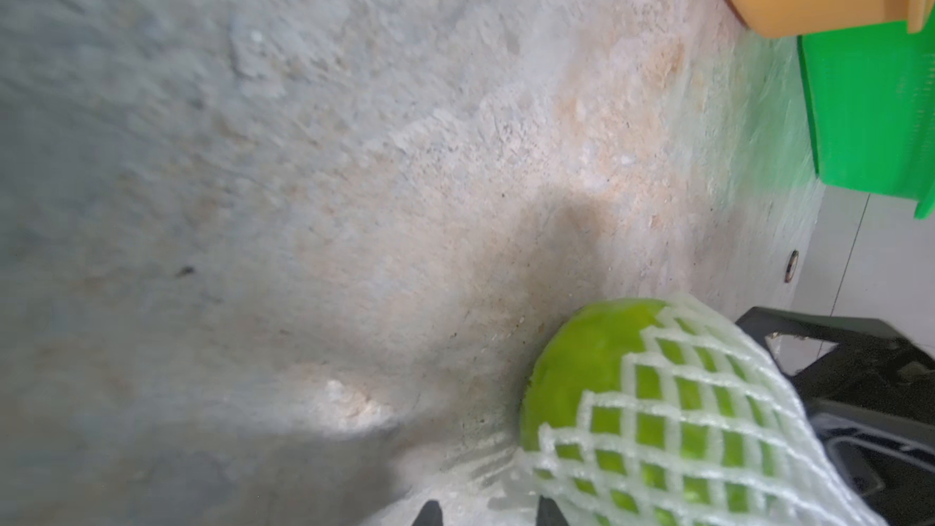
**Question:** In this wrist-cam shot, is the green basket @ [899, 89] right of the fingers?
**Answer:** yep

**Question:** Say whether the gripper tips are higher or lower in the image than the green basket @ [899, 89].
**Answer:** lower

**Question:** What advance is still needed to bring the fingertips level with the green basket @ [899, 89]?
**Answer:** 0.219 metres

